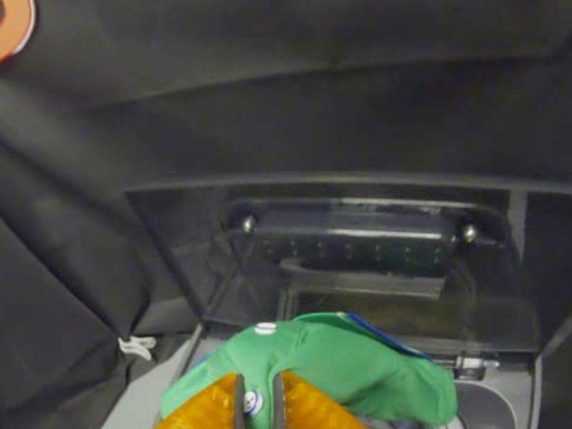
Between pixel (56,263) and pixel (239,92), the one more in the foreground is pixel (239,92).
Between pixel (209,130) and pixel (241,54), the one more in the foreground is pixel (241,54).
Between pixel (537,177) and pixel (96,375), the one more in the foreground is pixel (537,177).
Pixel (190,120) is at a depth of 22.1 inches.
